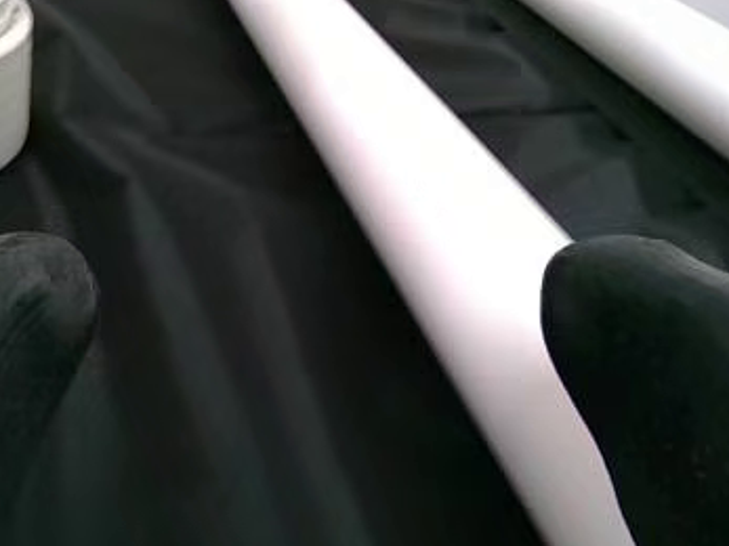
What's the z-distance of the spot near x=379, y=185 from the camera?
~19.7 cm.
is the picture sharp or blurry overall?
blurry
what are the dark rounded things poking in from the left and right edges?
the gripper's fingers
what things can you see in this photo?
two long white bars, part of a white round object, black sheet, two dark gripper fingers
